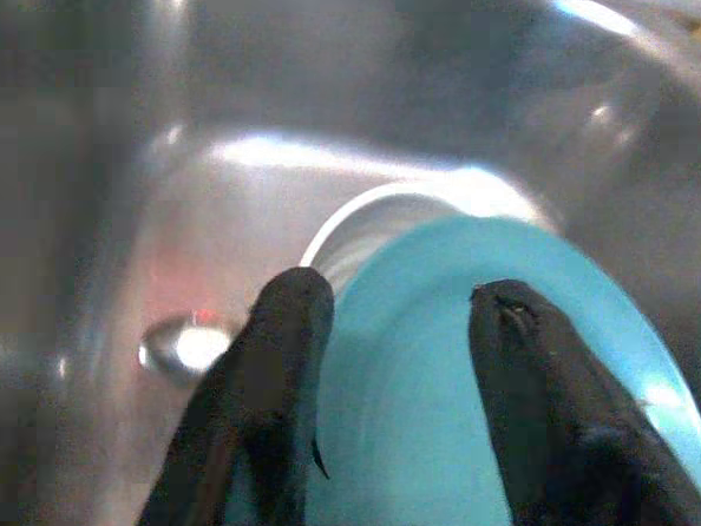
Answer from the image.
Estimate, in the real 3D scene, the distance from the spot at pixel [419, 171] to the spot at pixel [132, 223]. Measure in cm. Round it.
Looks like 20 centimetres.

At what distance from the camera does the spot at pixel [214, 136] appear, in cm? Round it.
Somewhere near 29 centimetres.

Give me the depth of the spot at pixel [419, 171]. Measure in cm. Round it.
Its depth is about 35 centimetres.

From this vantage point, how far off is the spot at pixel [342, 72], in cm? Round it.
I'd say 29 centimetres.

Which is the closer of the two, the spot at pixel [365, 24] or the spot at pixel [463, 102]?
Closer: the spot at pixel [365, 24]

